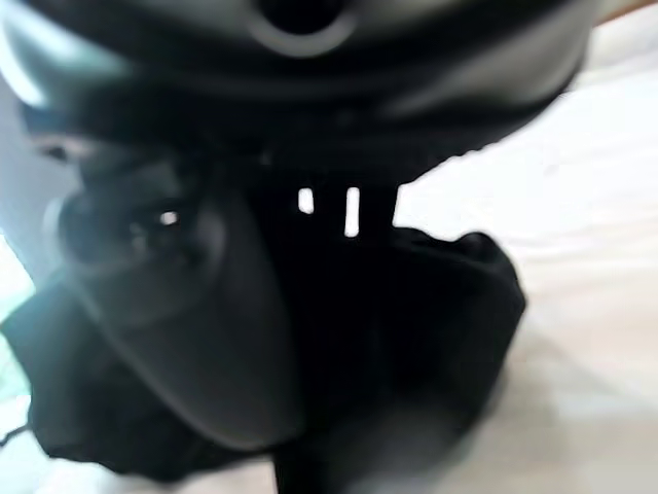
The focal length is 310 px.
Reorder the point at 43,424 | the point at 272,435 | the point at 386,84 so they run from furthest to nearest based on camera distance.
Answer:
1. the point at 43,424
2. the point at 272,435
3. the point at 386,84

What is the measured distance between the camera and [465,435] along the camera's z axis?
0.176 ft

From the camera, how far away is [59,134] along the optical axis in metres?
0.070

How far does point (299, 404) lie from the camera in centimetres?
9.3

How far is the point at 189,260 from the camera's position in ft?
0.241

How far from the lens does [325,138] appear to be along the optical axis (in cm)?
7.0

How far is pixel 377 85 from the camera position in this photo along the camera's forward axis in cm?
6.1

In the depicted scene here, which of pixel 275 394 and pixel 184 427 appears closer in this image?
pixel 275 394

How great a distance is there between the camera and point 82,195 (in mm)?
75

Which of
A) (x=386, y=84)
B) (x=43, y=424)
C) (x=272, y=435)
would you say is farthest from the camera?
(x=43, y=424)

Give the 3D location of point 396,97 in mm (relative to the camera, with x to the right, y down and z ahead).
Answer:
(14, -31, 63)

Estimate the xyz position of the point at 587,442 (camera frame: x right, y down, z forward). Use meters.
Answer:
(0.053, 0.037, 0.065)

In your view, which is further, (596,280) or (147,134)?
(596,280)

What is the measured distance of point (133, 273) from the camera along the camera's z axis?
0.076 metres

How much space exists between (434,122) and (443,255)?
3.3 cm

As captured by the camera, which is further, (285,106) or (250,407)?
(250,407)

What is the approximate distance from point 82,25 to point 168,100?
17 mm

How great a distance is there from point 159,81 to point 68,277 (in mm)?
52

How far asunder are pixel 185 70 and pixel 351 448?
92 mm

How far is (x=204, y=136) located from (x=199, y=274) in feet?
0.101

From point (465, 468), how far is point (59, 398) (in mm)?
139

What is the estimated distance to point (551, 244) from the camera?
0.105 meters

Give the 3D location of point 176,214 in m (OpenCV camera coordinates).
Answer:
(-0.035, -0.010, 0.073)
